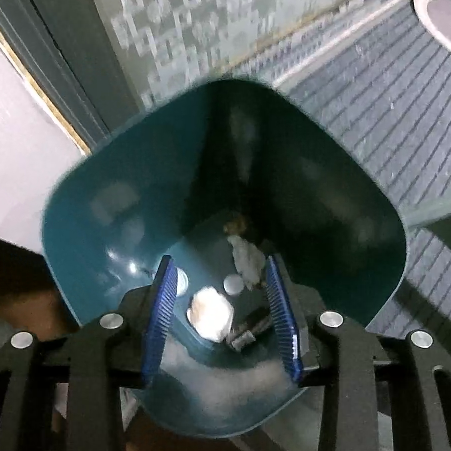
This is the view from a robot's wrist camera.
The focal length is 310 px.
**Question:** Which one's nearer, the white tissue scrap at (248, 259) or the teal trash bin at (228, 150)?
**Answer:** The teal trash bin.

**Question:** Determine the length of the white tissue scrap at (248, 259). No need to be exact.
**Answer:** 7 cm.

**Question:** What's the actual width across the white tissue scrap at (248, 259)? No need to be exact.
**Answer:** 5 cm.

